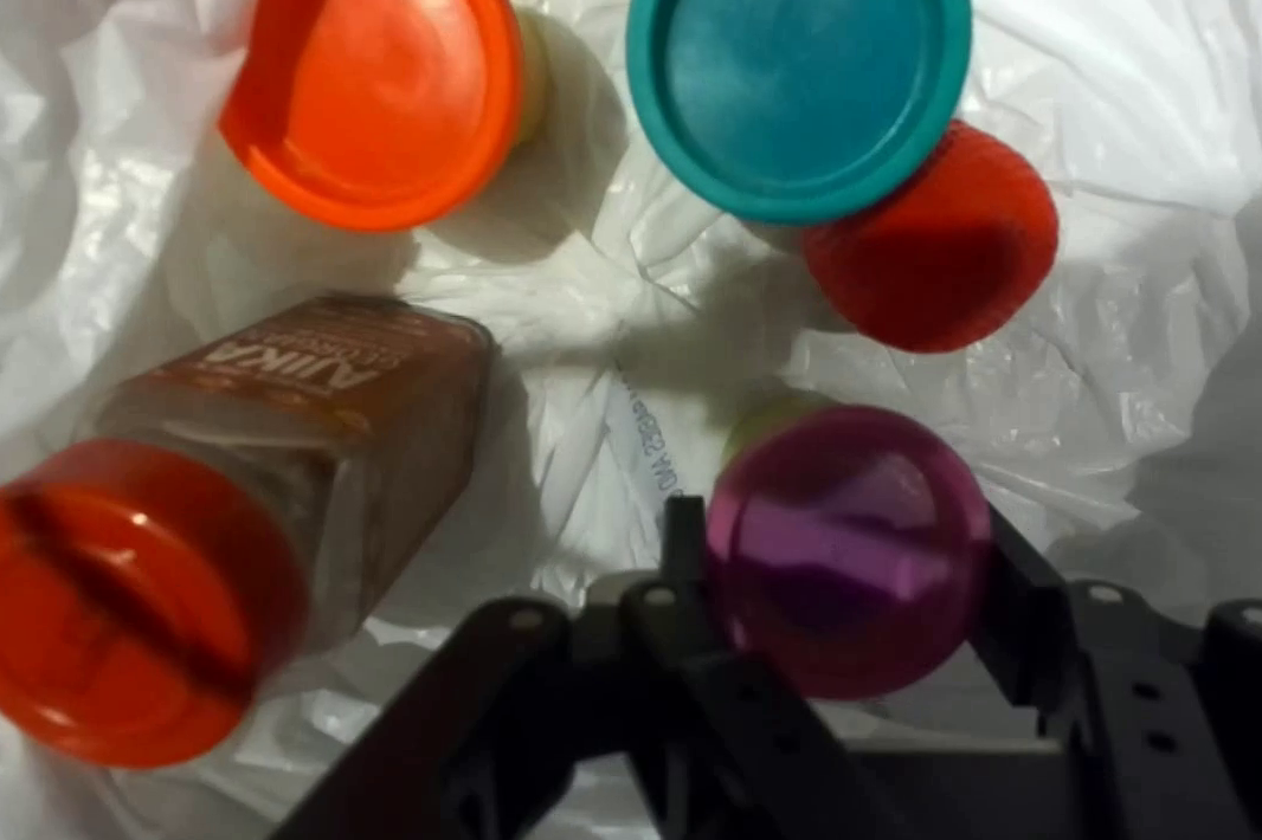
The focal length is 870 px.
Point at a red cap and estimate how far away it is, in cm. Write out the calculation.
Pixel: (117, 581)
Opposite edges: (14, 720), (217, 472)
Span in the image = sqrt((217 - 14)^2 + (720 - 472)^2) = 320 px
Physical span: about 4.3 cm
Depth = focal length * physical span / span in the image = 870 * 4.3 / 320 = 11.7 cm
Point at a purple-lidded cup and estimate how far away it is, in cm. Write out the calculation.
Pixel: (849, 506)
Opposite edges: (781, 432), (919, 677)
Span in the image = sqrt((919 - 781)^2 + (677 - 432)^2) = 281 px
Physical span: about 4.8 cm
Depth = focal length * physical span / span in the image = 870 * 4.8 / 281 = 14.9 cm
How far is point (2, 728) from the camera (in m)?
0.120
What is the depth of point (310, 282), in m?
0.193
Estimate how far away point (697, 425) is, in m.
0.199
